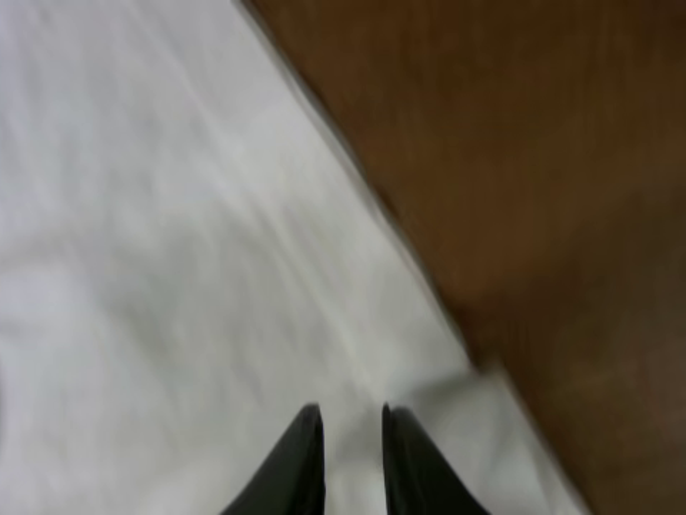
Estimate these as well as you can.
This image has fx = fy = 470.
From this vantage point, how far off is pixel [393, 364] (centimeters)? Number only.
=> 12
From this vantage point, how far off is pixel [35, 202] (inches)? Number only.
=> 6
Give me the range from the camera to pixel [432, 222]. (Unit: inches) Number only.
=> 5
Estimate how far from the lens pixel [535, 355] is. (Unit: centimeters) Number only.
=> 11
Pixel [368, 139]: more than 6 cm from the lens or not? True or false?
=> True
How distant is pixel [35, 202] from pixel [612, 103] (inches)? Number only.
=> 6
